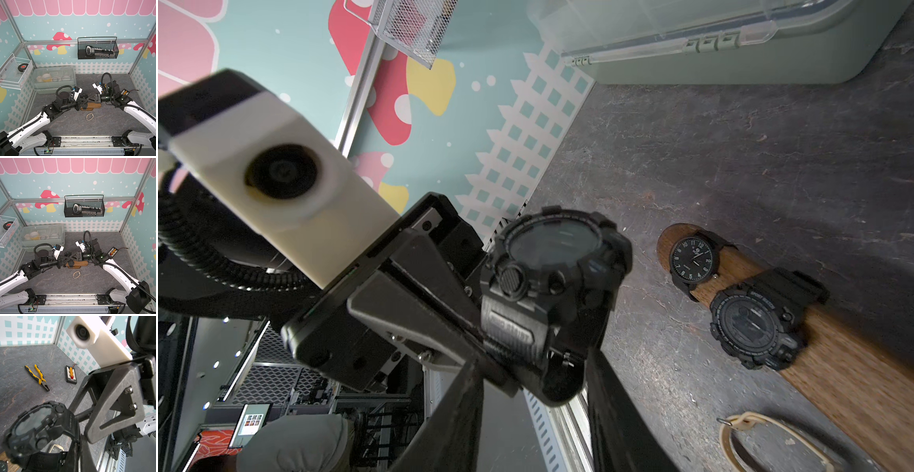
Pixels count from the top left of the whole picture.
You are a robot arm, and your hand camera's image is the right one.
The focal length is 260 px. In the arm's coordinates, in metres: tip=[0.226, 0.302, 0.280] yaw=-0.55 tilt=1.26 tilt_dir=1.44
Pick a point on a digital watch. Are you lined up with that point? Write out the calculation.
Digital watch: pixel (752, 326)
Where the gripper would land if it went straight down: (578, 384)
Gap right in the picture: about 0.032 m
Gap up in the picture: about 0.041 m
Picture right, in the arm's axes = (cos(yaw), sin(yaw)) = (cos(-0.55), sin(-0.55)) = (0.853, -0.523)
Picture up, in the arm's axes = (-sin(yaw), cos(yaw)) = (0.523, 0.853)
Move = gap right * picture right + gap up * picture up = 0.032 * (0.853, -0.523) + 0.041 * (0.523, 0.853) = (0.049, 0.018) m
Target = tip + move = (0.226, 0.302) + (0.049, 0.018) = (0.275, 0.320) m
Length of the move = sqrt(0.049^2 + 0.018^2) = 0.052 m
Lined up (within 0.02 m)? 0.052 >= 0.02, so no
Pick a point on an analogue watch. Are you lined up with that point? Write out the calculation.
Analogue watch: pixel (692, 259)
Where the gripper would land if it went straight down: (578, 384)
Gap right in the picture: about 0.009 m
Gap up in the picture: about 0.100 m
Picture right, in the arm's axes = (cos(yaw), sin(yaw)) = (cos(-0.55), sin(-0.55)) = (0.853, -0.523)
Picture up, in the arm's axes = (-sin(yaw), cos(yaw)) = (0.523, 0.853)
Move = gap right * picture right + gap up * picture up = 0.009 * (0.853, -0.523) + 0.100 * (0.523, 0.853) = (0.060, 0.081) m
Target = tip + move = (0.226, 0.302) + (0.060, 0.081) = (0.286, 0.383) m
Length of the move = sqrt(0.060^2 + 0.081^2) = 0.101 m
Lined up (within 0.02 m)? 0.101 >= 0.02, so no
